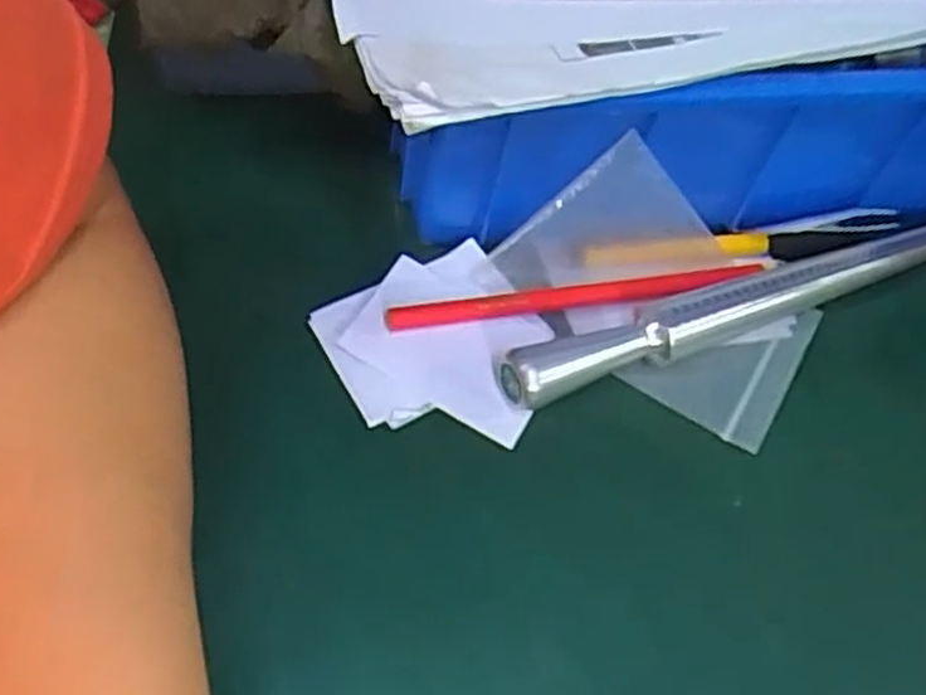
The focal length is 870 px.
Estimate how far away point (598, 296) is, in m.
0.33
